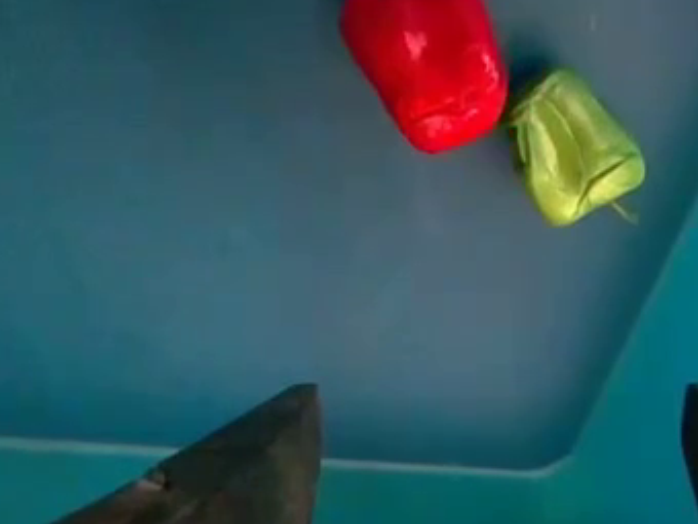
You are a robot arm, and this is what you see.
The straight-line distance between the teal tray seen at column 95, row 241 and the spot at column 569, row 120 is 12.4 centimetres.
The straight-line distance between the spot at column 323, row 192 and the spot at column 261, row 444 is 10.5 centimetres.
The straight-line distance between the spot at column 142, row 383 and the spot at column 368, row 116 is 10.8 centimetres.
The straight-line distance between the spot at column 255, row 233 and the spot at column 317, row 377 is 5.2 centimetres.
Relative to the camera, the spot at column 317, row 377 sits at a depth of 21.0 centimetres.
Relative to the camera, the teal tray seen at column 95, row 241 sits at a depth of 18.5 centimetres.
